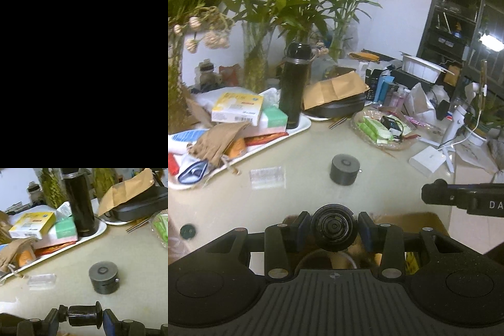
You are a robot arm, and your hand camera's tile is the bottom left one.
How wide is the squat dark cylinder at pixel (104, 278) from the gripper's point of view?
54 mm
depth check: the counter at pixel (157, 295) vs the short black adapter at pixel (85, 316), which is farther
The counter
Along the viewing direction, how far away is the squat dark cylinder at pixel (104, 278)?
342 mm
